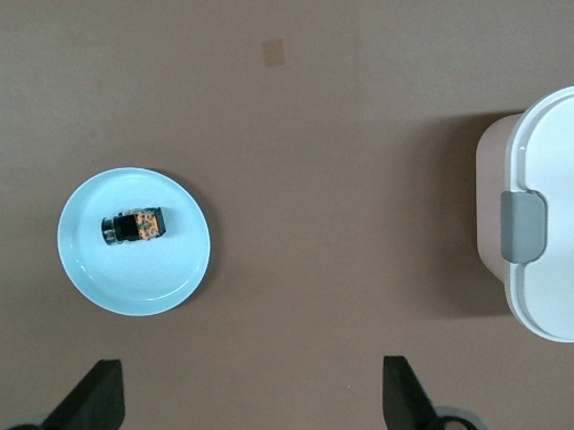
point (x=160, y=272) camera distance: 55.5 cm
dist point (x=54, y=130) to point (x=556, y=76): 60.3 cm
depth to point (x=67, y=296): 56.8 cm
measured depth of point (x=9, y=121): 52.5 cm
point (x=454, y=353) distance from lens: 58.1 cm
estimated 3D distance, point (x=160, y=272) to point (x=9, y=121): 25.8 cm
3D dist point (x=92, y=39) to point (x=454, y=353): 59.6 cm
